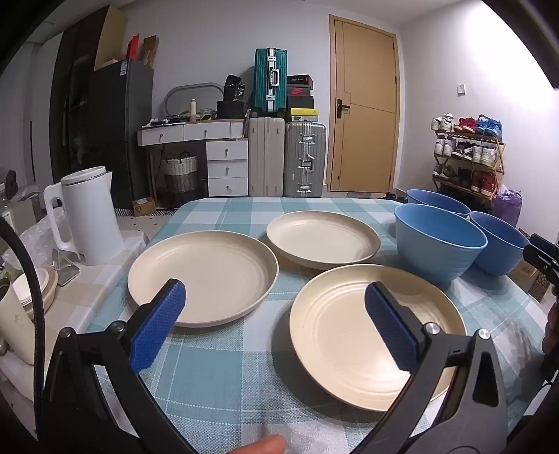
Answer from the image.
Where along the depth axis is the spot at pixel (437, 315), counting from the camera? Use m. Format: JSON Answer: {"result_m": 0.205}
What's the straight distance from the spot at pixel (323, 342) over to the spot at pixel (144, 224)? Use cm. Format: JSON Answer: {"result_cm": 207.8}
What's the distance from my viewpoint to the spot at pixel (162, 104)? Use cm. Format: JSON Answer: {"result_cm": 215.7}
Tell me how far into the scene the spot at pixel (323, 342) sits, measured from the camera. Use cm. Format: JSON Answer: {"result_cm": 20.0}
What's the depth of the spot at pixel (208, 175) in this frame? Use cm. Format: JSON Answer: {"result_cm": 213.9}
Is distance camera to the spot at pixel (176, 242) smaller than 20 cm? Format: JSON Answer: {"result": false}
